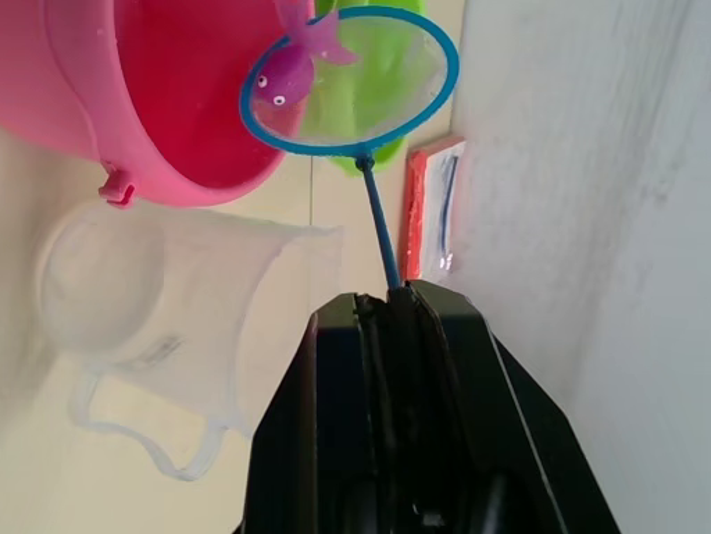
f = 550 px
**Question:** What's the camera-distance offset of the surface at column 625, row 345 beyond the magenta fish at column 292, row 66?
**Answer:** 59.9 centimetres

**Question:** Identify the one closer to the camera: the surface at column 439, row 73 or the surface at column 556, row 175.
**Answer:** the surface at column 439, row 73

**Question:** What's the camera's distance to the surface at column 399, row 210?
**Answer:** 63.6 centimetres

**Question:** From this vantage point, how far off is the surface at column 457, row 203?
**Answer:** 82.3 centimetres

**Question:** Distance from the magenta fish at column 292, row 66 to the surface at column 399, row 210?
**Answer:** 44.5 centimetres

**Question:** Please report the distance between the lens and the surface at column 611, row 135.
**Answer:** 69.0 centimetres

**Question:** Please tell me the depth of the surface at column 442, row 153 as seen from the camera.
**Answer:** 68.8 centimetres

